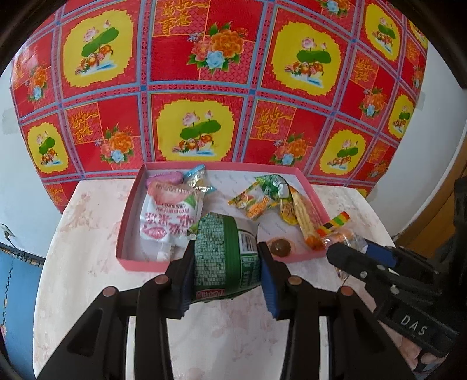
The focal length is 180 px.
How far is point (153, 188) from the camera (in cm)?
20.0
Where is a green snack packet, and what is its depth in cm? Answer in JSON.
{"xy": [227, 269], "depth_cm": 9.3}
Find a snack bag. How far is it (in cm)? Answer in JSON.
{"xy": [171, 209], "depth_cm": 19.8}
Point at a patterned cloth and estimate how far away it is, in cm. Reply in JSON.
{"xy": [313, 86], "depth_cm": 20.6}
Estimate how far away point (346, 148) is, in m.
0.293
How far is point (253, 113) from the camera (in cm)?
23.7
